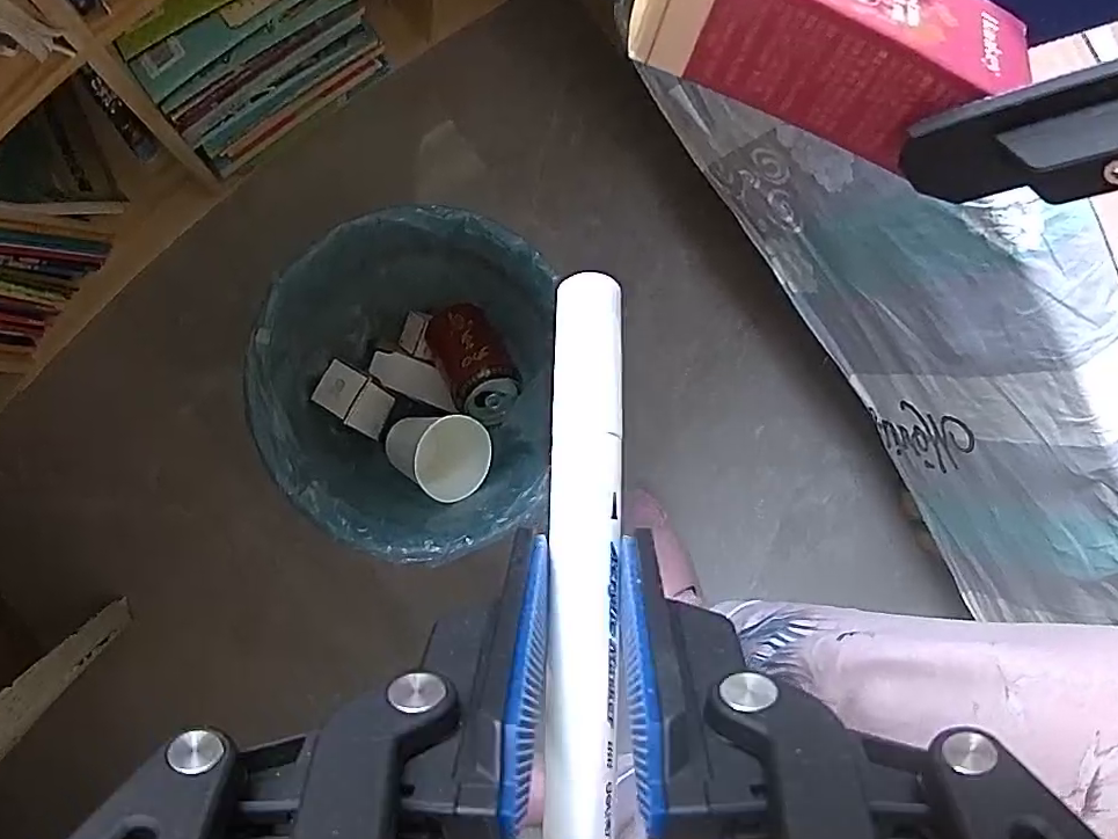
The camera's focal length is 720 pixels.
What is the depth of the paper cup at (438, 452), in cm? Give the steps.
True size ≈ 7.4 cm
Endpoints: (413, 482), (470, 417)
Size in the image = √((470 − 413)² + (482 − 417)²) = 86 px
Depth = focal length × true size ÷ size in the image = 720 × 7.4 ÷ 86 = 62.0 cm
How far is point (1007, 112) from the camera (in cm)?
8.8
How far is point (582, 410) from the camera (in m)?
0.127
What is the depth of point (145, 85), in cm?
45.2
